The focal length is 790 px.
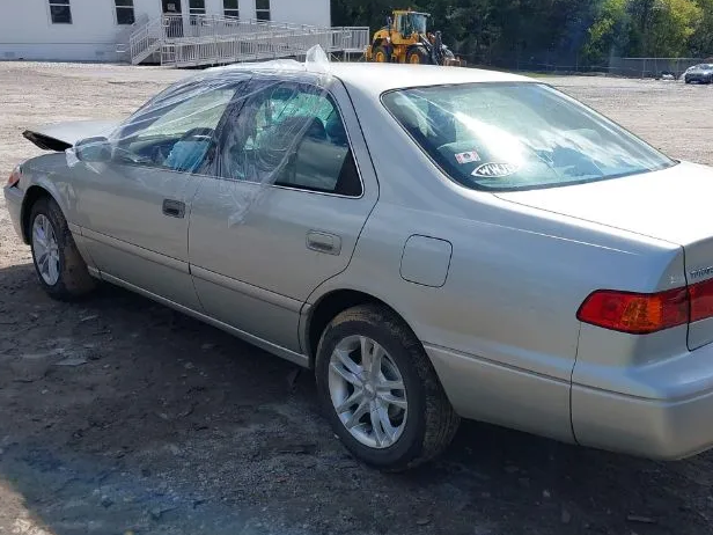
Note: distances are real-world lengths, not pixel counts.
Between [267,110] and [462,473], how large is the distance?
1.99m

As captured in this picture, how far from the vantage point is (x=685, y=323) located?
261 centimetres

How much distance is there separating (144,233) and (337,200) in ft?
4.93

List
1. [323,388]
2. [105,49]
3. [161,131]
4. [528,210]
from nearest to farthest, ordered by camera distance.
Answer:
[528,210], [323,388], [161,131], [105,49]

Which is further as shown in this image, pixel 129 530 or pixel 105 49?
pixel 105 49

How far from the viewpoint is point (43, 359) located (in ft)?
15.1

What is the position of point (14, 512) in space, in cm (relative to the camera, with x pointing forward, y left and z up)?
(317, 134, -96)

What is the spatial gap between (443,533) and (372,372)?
2.39ft

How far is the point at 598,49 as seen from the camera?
203 feet

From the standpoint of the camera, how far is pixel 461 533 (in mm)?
2971

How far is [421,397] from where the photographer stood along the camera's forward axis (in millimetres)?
3123

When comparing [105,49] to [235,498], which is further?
[105,49]

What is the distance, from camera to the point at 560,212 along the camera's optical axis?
9.22 ft

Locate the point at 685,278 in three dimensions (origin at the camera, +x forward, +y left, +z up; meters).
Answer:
(2.56, -1.09, -0.04)

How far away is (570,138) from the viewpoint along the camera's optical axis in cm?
362

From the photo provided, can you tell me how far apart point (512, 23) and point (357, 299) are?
61040 millimetres

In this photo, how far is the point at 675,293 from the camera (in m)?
2.55

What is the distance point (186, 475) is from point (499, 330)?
152 cm

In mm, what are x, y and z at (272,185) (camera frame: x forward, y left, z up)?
(3712, 389, 380)

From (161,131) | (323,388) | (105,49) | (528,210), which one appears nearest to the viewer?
(528,210)

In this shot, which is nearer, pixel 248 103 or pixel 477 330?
pixel 477 330

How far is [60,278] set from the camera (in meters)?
5.34

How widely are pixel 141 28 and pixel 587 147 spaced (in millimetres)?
30523
